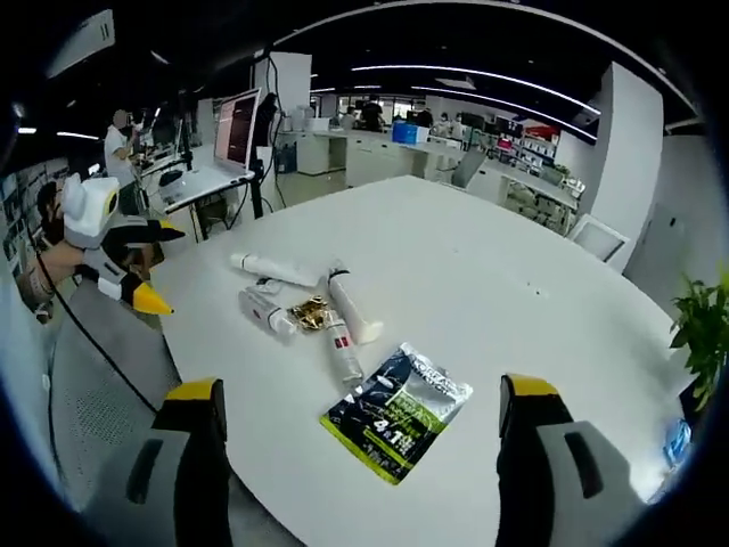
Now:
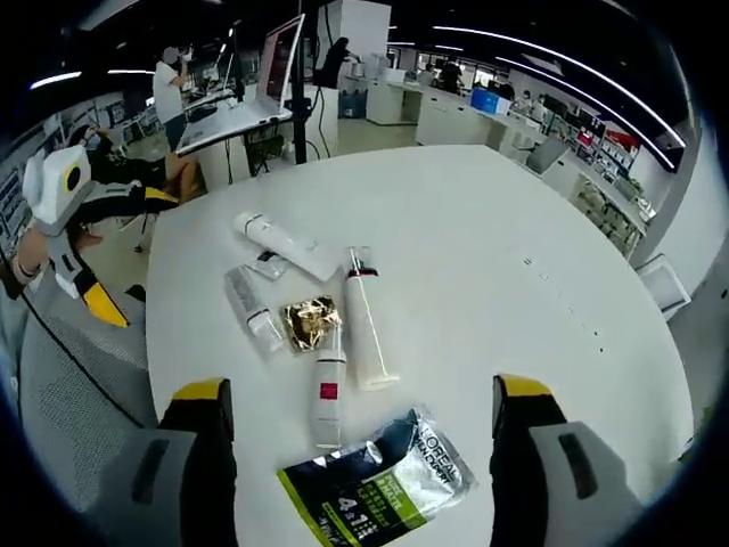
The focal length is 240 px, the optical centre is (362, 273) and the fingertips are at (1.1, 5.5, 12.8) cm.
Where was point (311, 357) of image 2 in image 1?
[320, 332]
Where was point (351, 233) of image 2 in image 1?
[322, 255]
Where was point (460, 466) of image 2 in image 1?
[451, 378]
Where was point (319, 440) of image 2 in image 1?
[345, 374]
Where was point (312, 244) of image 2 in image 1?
[297, 265]
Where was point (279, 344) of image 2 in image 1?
[293, 330]
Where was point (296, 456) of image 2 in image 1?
[329, 400]
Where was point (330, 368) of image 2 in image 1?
[338, 329]
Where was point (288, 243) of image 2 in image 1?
[279, 268]
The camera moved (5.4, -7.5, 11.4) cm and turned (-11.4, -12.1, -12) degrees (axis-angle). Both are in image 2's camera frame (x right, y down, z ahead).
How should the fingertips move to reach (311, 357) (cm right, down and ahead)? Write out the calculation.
Match in image 1: (320, 332)
Lens distortion: small
With the camera's turn undone = (320, 332) rotated by (11.4, 12.1, 12) degrees = (365, 278)
Shift in y = 278 - 357 = -79 px
Pixels from centre = 278 - 273 = 5 px
Depth = (focal length * move down - pixels from centre * move ahead) / shift = (240 * (-7.5) - 5 * 11.4) / (-79) = (-1800 - 57) / (-79) = -1857 / (-79) = 23.5 cm
Right of the camera ≈ -5.3 cm
Down from the camera ≈ 8.7 cm
From the fingertips = (right, down, depth) - fingertips = (-5.3, 8.7, 23.5) - (1.1, 5.5, 12.8) = (-6.4, 3.2, 10.7) cm
Between the fingers? no
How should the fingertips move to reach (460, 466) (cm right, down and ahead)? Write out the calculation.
Match in image 1: (451, 378)
Lens distortion: too large to triangulate
Depth ≈ 15.9 cm
Right of the camera ≈ 9.4 cm
Down from the camera ≈ 18.5 cm
From the fingertips = (right, down, depth) - fingertips = (9.4, 18.5, 15.9) - (1.1, 5.5, 12.8) = (8.3, 13.0, 3.1) cm
Between the fingers? no
